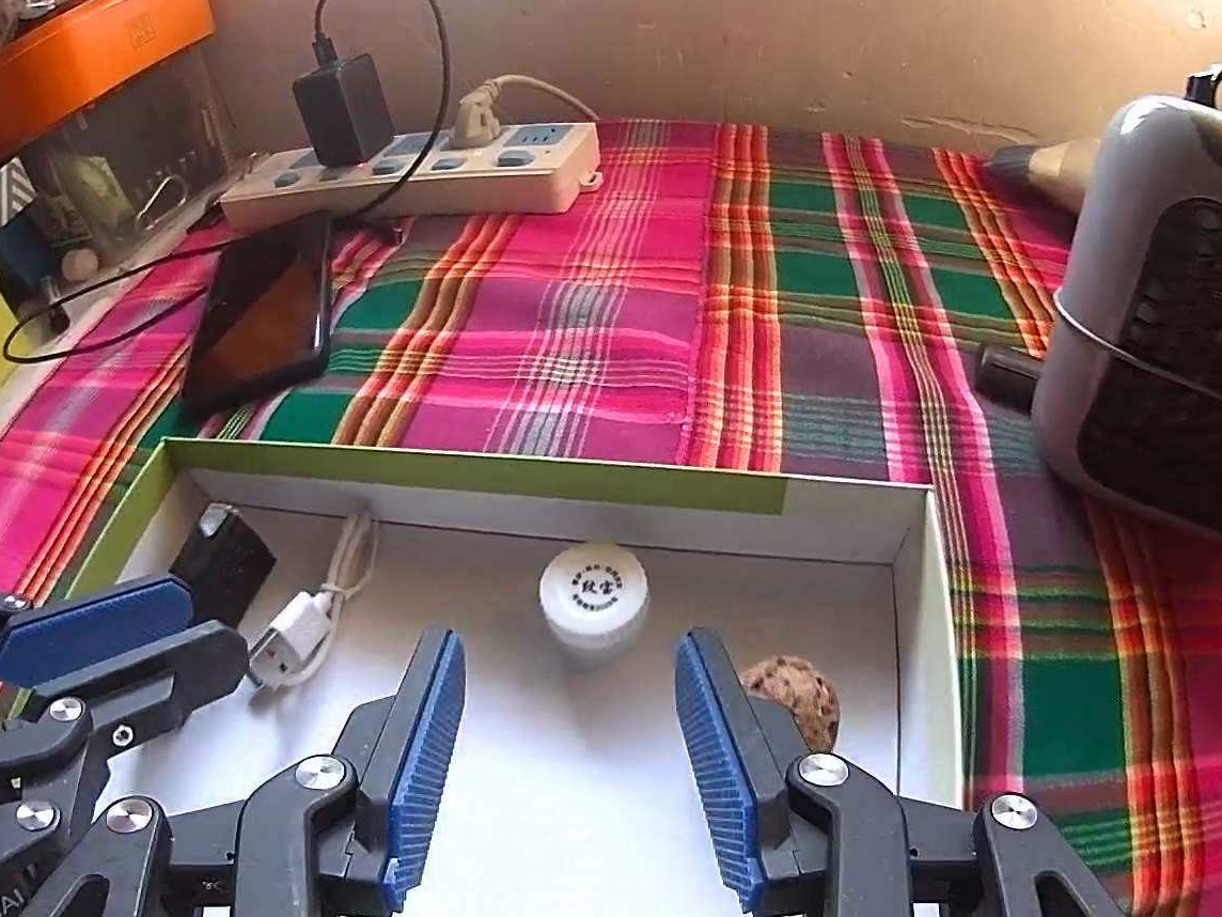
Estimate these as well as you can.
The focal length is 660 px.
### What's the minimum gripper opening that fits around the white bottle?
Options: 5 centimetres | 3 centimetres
3 centimetres

